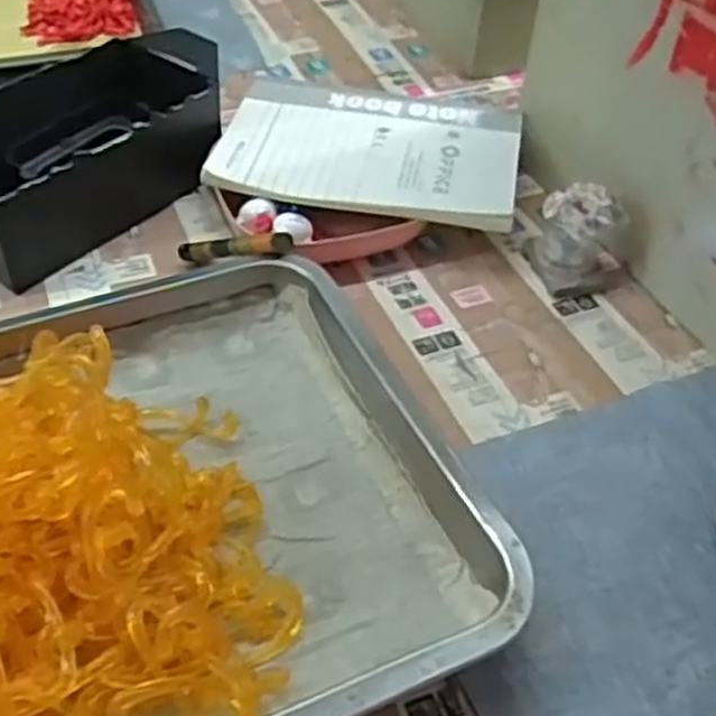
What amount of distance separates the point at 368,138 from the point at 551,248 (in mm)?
142

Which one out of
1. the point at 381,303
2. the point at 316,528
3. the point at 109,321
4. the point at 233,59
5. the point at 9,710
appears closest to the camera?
the point at 9,710

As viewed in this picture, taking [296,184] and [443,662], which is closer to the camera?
[443,662]

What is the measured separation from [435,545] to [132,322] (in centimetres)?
20.0

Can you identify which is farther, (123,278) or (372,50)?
(372,50)

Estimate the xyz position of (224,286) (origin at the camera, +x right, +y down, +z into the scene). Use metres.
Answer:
(-0.076, -0.041, 0.486)

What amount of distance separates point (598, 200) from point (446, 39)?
28.7 cm

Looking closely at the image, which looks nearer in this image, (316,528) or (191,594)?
(191,594)

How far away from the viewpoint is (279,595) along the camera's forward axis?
14.76 inches

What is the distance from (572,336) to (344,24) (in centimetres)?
39.5

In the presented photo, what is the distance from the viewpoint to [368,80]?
70.2cm

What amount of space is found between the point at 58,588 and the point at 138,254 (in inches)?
10.04

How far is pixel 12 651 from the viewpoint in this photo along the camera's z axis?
1.045 ft

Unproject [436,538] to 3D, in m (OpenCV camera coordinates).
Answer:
(0.035, 0.082, 0.401)

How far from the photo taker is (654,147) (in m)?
0.50

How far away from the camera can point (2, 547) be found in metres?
0.34

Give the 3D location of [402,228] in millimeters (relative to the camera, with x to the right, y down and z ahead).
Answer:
(28, -82, 541)

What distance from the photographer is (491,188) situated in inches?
21.25

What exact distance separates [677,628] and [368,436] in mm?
161

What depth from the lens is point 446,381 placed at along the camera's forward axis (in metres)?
0.48

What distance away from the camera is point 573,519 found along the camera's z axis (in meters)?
0.43

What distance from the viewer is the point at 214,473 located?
1.294 ft

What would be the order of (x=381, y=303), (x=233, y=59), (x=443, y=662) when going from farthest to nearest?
(x=233, y=59), (x=381, y=303), (x=443, y=662)
